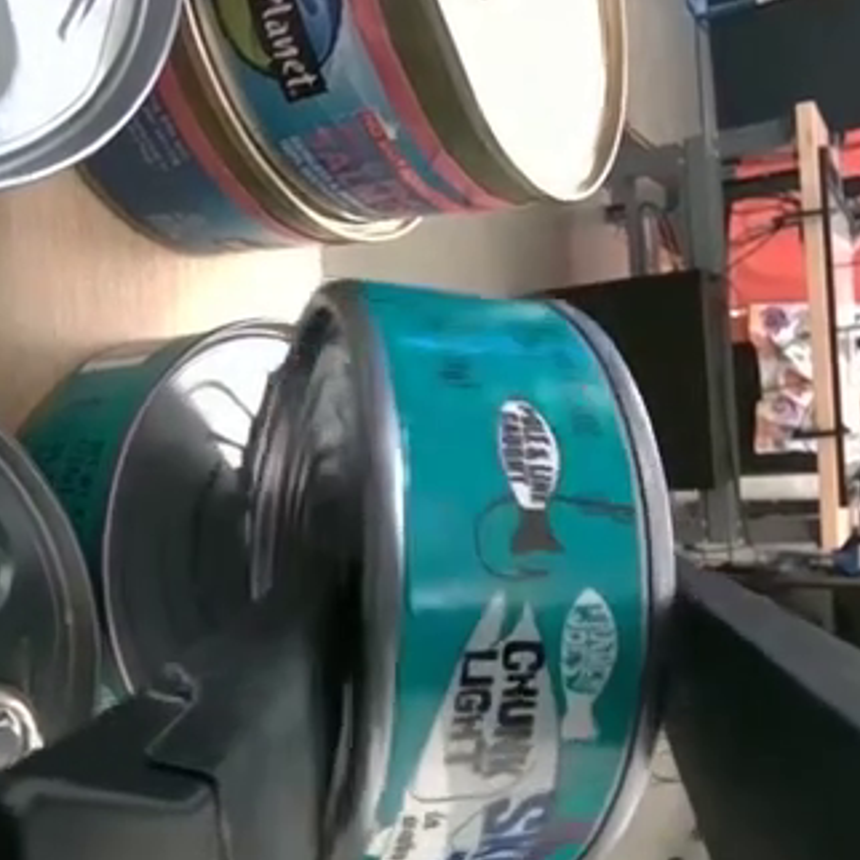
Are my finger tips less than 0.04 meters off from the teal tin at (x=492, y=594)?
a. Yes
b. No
a
